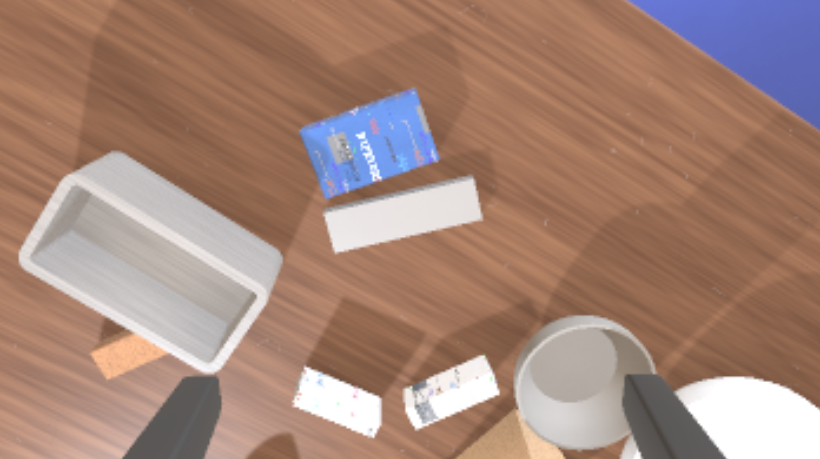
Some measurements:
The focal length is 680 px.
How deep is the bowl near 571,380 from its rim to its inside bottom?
1.1 inches
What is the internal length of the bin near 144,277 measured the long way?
4.2 inches
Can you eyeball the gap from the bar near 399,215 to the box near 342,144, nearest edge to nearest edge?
0.4 inches
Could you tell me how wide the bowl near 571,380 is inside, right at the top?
3.1 inches
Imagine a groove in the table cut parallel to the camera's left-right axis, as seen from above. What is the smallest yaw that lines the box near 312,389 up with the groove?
26 deg
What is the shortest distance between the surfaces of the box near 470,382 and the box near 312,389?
0.6 inches
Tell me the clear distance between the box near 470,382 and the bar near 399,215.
3.5 inches
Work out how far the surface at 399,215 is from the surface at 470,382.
4.3 inches
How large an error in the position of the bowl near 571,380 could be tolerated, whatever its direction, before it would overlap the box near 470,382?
0.4 inches
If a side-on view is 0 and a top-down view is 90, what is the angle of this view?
72 deg
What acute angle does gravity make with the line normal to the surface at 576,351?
0 deg
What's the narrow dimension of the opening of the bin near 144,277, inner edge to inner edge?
1.9 inches
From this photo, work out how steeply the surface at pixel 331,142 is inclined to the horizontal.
0 deg
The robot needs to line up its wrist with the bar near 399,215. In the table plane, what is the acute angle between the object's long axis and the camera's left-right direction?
13 deg
